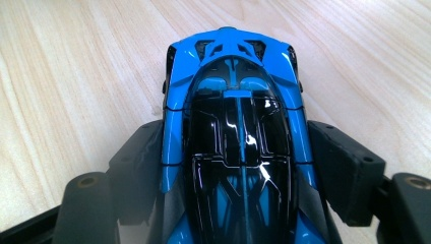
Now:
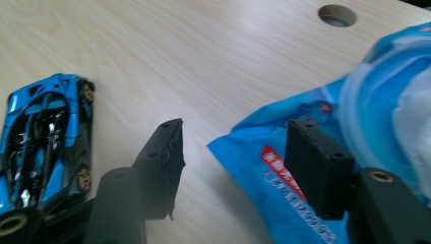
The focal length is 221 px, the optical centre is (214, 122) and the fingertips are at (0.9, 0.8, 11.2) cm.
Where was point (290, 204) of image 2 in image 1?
out of view
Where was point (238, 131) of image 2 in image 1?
out of view
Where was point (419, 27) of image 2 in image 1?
out of view
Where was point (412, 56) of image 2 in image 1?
out of view
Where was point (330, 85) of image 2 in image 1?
out of view
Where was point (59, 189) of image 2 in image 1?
out of view
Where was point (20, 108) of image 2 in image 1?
[191, 76]
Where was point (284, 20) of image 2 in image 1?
out of view
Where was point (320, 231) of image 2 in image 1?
out of view
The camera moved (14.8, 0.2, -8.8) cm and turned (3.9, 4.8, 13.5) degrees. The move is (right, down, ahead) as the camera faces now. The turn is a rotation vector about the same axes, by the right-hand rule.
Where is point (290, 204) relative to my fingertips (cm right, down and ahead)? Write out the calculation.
In image 1: out of view, so can't triangulate
Depth ≈ 13.3 cm
Right of the camera = (x - centre x) × depth / focal length = (290 - 214) × 13.3 / 221 = 4.6 cm
Down from the camera = (y - centre y) × depth / focal length = (204 - 122) × 13.3 / 221 = 4.9 cm
Offset = (right, down, depth) - fingertips = (4.6, 4.9, 13.3) - (0.9, 0.8, 11.2) = (3.7, 4.1, 2.1) cm
Would closing now pinch that exact spot? no
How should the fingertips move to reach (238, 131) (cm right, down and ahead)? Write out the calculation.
In image 1: out of view, so can't triangulate
Depth ≈ 15.0 cm
Right of the camera = (x - centre x) × depth / focal length = (238 - 214) × 15.0 / 221 = 1.6 cm
Down from the camera = (y - centre y) × depth / focal length = (131 - 122) × 15.0 / 221 = 0.6 cm
Offset = (right, down, depth) - fingertips = (1.6, 0.6, 15.0) - (0.9, 0.8, 11.2) = (0.7, -0.2, 3.8) cm
Would closing now pinch that exact spot? no
